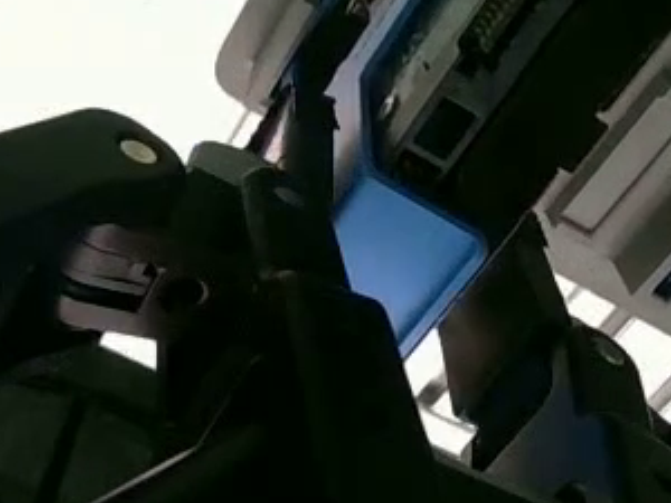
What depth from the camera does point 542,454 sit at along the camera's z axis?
109 millimetres

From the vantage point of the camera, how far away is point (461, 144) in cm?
11.8

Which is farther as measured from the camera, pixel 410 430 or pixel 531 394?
pixel 531 394

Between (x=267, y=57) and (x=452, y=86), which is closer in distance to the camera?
(x=452, y=86)

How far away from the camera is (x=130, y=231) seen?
101 mm

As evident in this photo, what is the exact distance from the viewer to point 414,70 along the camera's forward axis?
12.5cm

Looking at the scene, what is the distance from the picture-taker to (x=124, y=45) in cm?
27.4

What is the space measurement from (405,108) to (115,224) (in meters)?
0.044

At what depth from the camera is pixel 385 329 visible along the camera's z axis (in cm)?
9.3

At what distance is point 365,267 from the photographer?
0.123 m

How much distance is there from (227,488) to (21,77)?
234 mm

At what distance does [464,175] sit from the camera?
120mm

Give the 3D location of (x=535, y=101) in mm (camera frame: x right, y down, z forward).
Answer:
(26, -20, 116)

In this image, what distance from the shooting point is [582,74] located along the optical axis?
0.114 meters

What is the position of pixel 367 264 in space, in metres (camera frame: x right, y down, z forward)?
(0.004, 0.002, 0.123)

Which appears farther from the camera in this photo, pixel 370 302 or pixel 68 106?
pixel 68 106

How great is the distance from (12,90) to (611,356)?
0.731ft

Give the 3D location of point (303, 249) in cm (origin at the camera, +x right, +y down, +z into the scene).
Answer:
(-0.4, 0.0, 10.4)

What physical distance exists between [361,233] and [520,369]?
3.0cm

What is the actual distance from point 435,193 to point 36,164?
0.173ft

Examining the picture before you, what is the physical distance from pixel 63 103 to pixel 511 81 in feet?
0.665

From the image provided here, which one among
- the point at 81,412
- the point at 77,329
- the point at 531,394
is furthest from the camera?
the point at 81,412

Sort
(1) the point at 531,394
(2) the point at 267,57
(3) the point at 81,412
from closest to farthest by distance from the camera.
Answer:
(1) the point at 531,394 < (2) the point at 267,57 < (3) the point at 81,412
